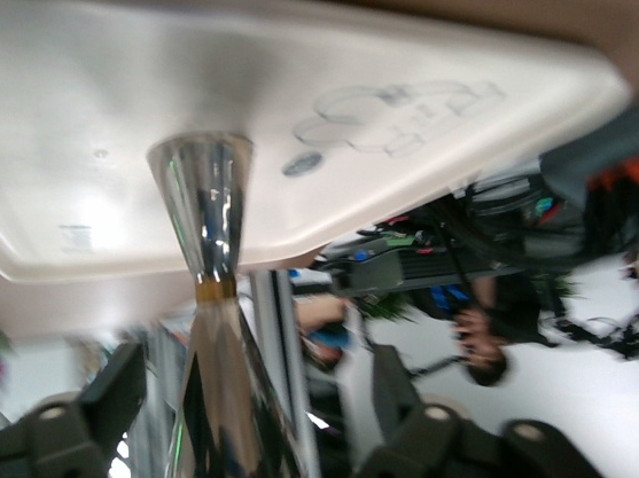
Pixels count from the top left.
**What is the Euclidean distance from the gripper fingertips to the jigger?**
1.4 inches

